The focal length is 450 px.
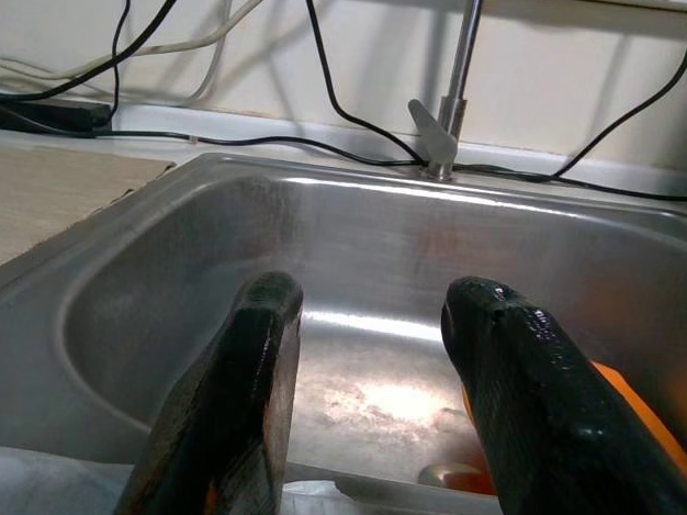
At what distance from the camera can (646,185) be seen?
1.767 feet

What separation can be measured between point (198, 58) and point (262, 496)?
0.537m

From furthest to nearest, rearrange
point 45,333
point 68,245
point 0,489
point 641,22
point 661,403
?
point 641,22 > point 661,403 > point 68,245 > point 45,333 > point 0,489

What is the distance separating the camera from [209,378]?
64mm

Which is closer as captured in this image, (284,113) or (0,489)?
(0,489)

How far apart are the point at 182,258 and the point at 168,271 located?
24mm

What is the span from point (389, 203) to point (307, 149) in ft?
0.463

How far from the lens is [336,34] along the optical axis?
1.615ft

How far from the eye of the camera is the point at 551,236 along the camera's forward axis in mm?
459

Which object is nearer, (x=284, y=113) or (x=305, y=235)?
(x=305, y=235)

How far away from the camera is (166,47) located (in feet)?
1.529

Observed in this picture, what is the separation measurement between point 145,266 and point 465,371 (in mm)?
257

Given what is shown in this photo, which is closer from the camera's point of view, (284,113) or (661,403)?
(661,403)

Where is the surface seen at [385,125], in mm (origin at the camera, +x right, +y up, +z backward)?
(52, 163, -536)

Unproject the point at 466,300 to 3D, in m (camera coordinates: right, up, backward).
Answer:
(0.026, -0.009, -0.090)

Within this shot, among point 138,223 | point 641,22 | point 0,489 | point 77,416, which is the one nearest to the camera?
point 0,489

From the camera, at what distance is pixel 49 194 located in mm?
319

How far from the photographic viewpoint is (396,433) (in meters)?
0.380

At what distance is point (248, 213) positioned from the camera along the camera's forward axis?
42.7cm

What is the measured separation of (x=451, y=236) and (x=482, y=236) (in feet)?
0.109

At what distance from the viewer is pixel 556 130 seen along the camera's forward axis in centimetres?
52.8

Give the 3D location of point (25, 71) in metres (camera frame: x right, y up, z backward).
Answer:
(-0.376, 0.220, -0.505)

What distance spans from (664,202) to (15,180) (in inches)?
26.58
